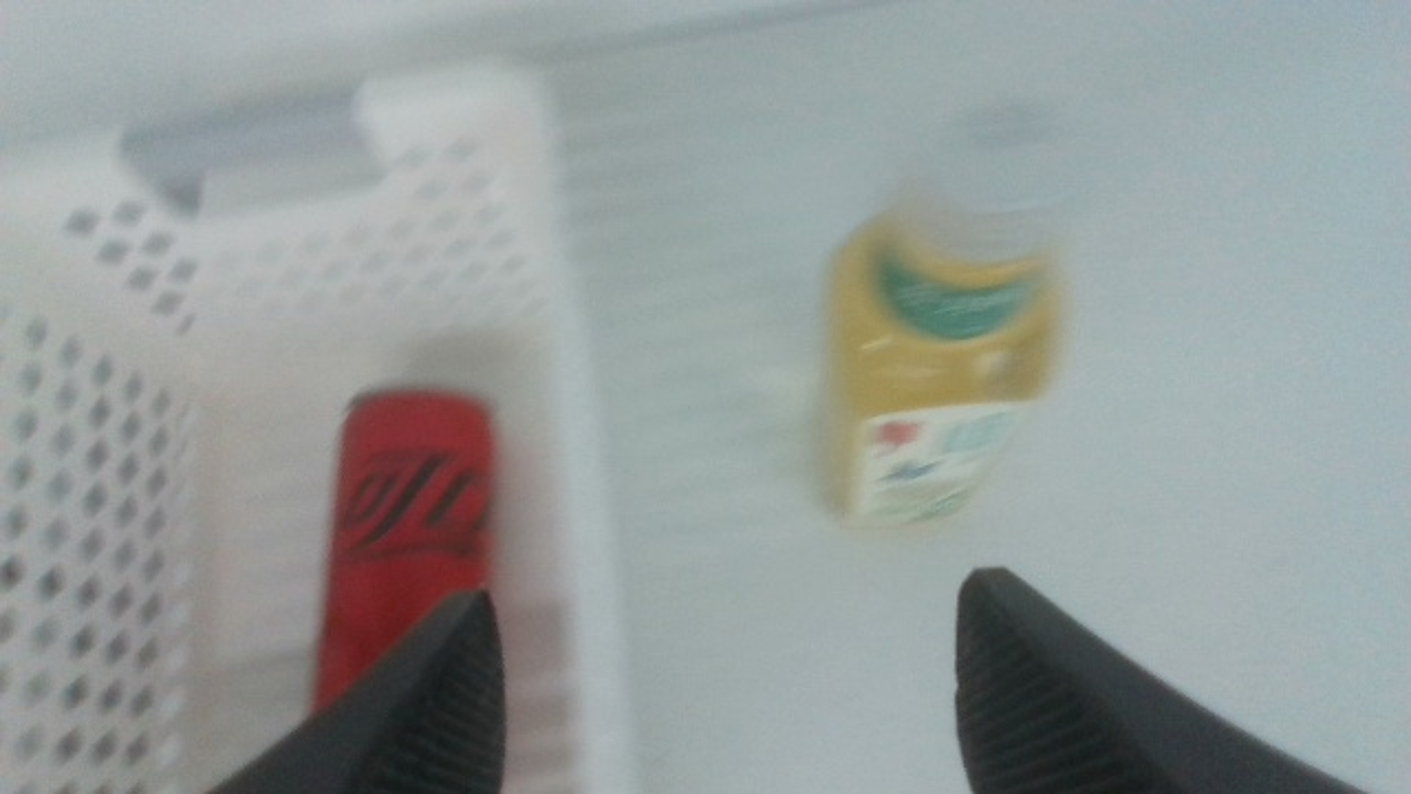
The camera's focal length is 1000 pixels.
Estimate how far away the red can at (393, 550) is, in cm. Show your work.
Real size ~ 5.0 cm
Edge pixels: (332, 544), (488, 560)
Size in pixels = sqrt((488 - 332)**2 + (560 - 544)**2) = 157 px
Distance = focal length * real size / size in pixels = 1000 * 5.0 / 157 = 31.8 cm
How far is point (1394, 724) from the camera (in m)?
0.34
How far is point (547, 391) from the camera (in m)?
0.41
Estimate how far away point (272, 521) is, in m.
0.38
